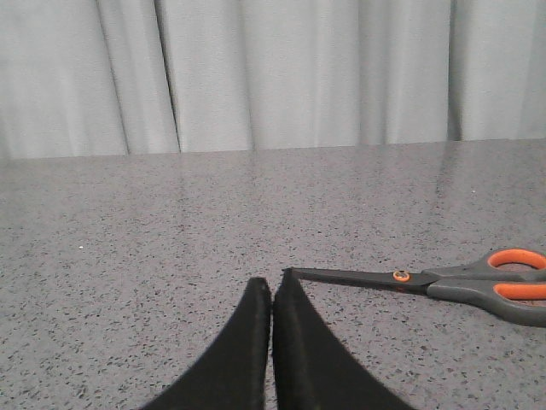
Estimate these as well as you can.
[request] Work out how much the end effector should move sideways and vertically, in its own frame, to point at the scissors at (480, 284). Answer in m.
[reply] It's 0.135m to the right and 0.081m down in the gripper's frame.
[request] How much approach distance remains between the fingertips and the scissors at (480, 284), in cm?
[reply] 13.5cm.
